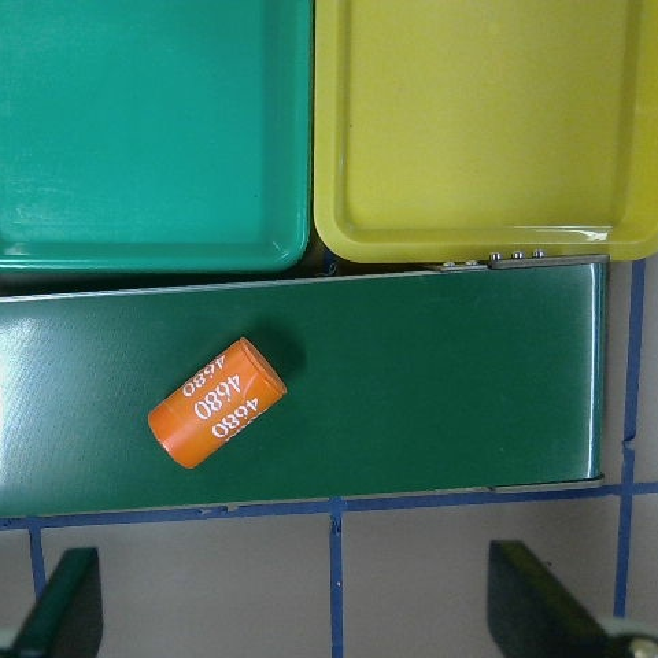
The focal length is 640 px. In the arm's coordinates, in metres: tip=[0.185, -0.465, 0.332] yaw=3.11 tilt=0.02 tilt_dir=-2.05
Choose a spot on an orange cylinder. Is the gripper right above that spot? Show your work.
Orange cylinder: pixel (237, 384)
Going straight down, the gripper lands at: (260, 385)
Error right in the image ≈ -0.014 m
Error up in the image ≈ 0.001 m
Image right, in the arm's axes = (cos(yaw), sin(yaw)) = (cos(3.11), sin(3.11)) = (-1.000, 0.032)
Image up, in the arm's axes = (-sin(yaw), cos(yaw)) = (-0.032, -1.000)
Move = error right × image right + error up × image up = -0.014 × (-1.000, 0.032) + 0.001 × (-0.032, -1.000) = (0.014, -0.001) m
Goal = tip + move = (0.185, -0.465) + (0.014, -0.001) = (0.199, -0.466) m
Distance to move = √(0.014² + (-0.001)²) = 0.014 m
Lined up (within 0.02 m)? 0.014 < 0.02, so yes
